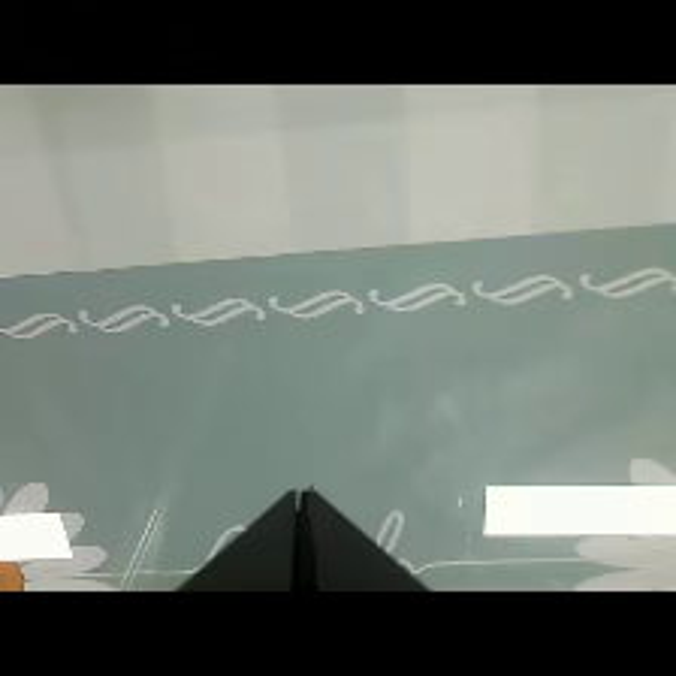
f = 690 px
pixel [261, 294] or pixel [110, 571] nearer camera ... Pixel [261, 294]
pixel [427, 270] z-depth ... 26cm
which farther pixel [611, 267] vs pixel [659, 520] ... Pixel [659, 520]
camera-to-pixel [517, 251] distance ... 25cm
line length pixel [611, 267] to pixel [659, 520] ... 12cm
